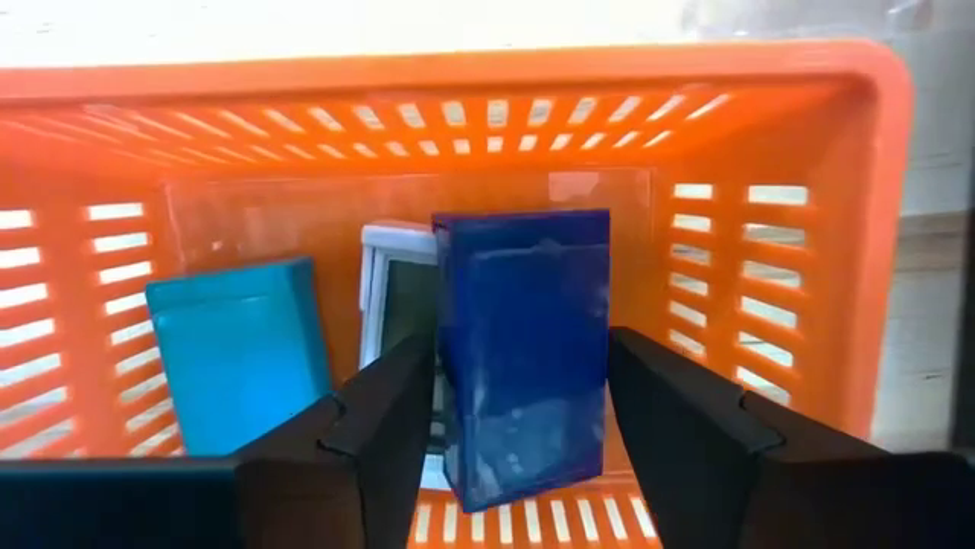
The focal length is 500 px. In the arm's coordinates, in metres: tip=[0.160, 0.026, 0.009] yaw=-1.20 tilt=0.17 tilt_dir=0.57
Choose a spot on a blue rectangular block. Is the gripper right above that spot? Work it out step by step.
Blue rectangular block: at (235, 317)
Where the gripper would land: (533, 358)
Offset right in the picture ≈ -0.069 m
Offset up in the picture ≈ 0.008 m
Picture right, in the arm's axes = (cos(yaw), sin(yaw)) = (cos(-1.20), sin(-1.20)) = (0.362, -0.932)
Picture up, in the arm's axes = (-sin(yaw), cos(yaw)) = (0.932, 0.362)
Move = offset right · picture right + offset up · picture up = -0.069 · (0.362, -0.932) + 0.008 · (0.932, 0.362) = (-0.018, 0.067) m
Target = tip + move = (0.160, 0.026) + (-0.018, 0.067) = (0.142, 0.093) m
Length of the move = √((-0.018)² + 0.067²) = 0.069 m
Lined up (within 0.02 m)? 0.069 ≥ 0.02, so no
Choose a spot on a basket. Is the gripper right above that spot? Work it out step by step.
Basket: at (191, 168)
Where the gripper would land: (533, 358)
Offset right in the picture ≈ -0.082 m
Offset up in the picture ≈ 0.041 m
Picture right, in the arm's axes = (cos(yaw), sin(yaw)) = (cos(-1.20), sin(-1.20)) = (0.362, -0.932)
Picture up, in the arm's axes = (-sin(yaw), cos(yaw)) = (0.932, 0.362)
Move = offset right · picture right + offset up · picture up = -0.082 · (0.362, -0.932) + 0.041 · (0.932, 0.362) = (0.009, 0.091) m
Target = tip + move = (0.160, 0.026) + (0.009, 0.091) = (0.169, 0.117) m
Length of the move = √(0.009² + 0.091²) = 0.091 m
Lined up (within 0.02 m)? 0.091 ≥ 0.02, so no
